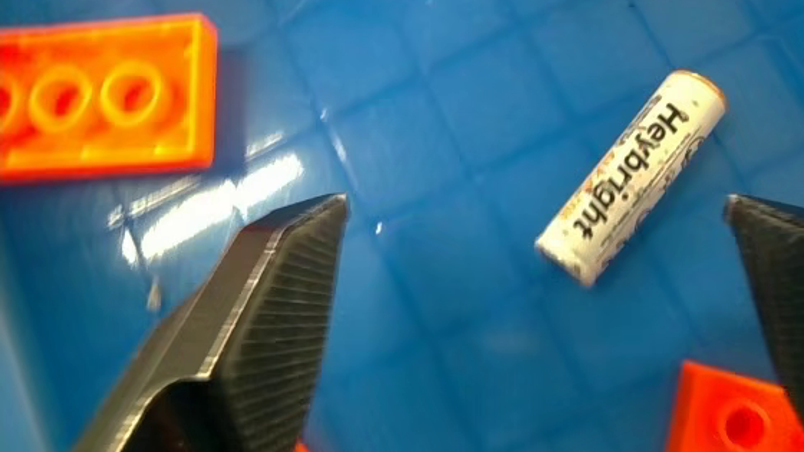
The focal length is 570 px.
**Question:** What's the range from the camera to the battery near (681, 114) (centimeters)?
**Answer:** Approx. 11.8cm.

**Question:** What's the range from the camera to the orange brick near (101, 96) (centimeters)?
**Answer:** Approx. 12.0cm.

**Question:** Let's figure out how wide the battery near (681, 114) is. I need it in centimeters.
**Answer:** Approx. 1.4cm.

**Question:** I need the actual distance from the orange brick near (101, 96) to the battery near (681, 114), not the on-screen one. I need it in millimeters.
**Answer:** Approx. 123mm.

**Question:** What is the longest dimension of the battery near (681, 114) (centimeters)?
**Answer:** Approx. 5.1cm.

